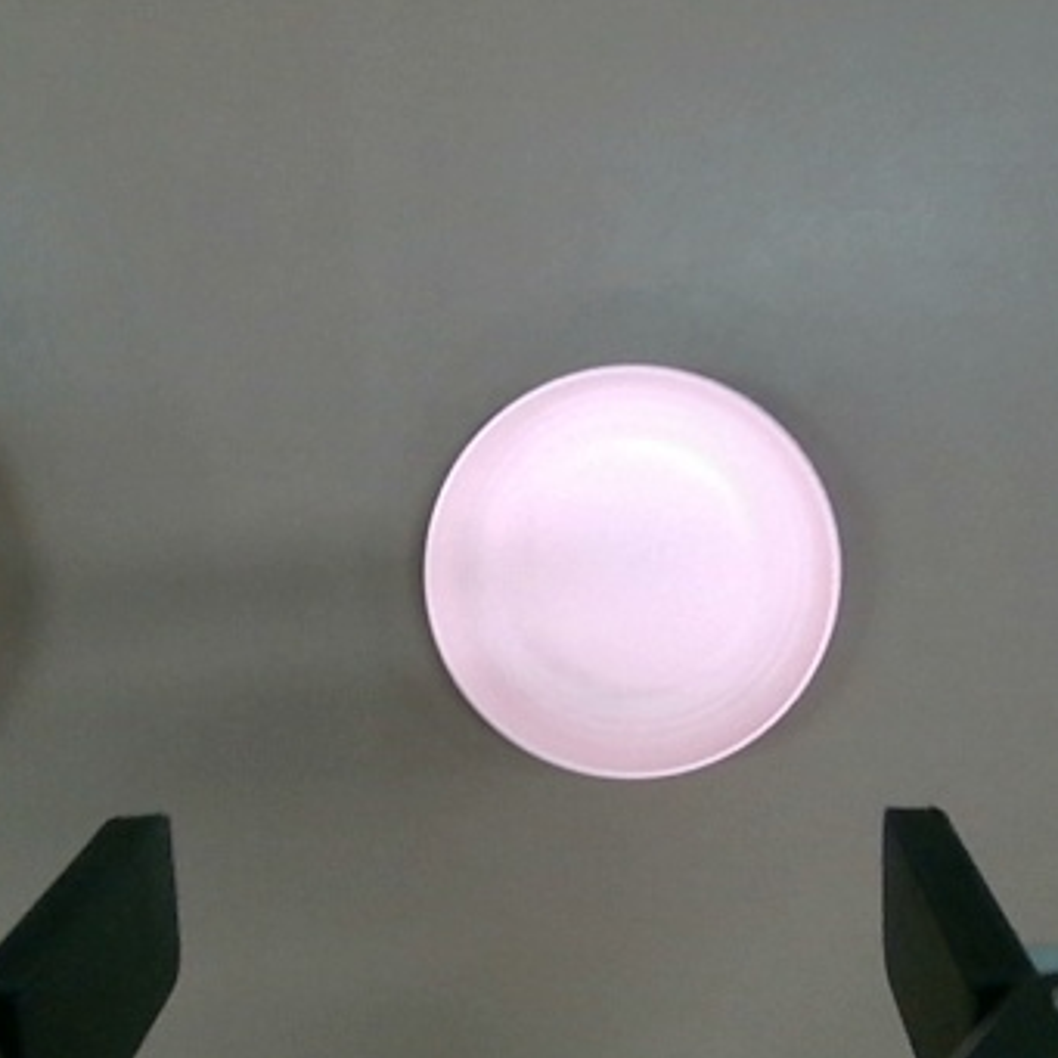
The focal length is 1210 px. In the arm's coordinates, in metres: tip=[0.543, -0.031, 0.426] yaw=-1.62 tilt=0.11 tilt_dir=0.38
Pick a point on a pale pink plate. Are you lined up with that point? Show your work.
Pale pink plate: pixel (634, 563)
Going straight down, the gripper lands at: (619, 503)
Error right in the picture ≈ 0.006 m
Error up in the picture ≈ -0.029 m
Picture right, in the arm's axes = (cos(yaw), sin(yaw)) = (cos(-1.62), sin(-1.62)) = (-0.049, -0.999)
Picture up, in the arm's axes = (-sin(yaw), cos(yaw)) = (0.999, -0.049)
Move = error right × picture right + error up × picture up = 0.006 × (-0.049, -0.999) + (-0.029) × (0.999, -0.049) = (-0.029, -0.005) m
New position = tip + move = (0.543, -0.031) + (-0.029, -0.005) = (0.514, -0.036) m
Length of the move = √((-0.029)² + (-0.005)²) = 0.029 m
Lined up (within 0.02 m)? 0.029 ≥ 0.02, so no
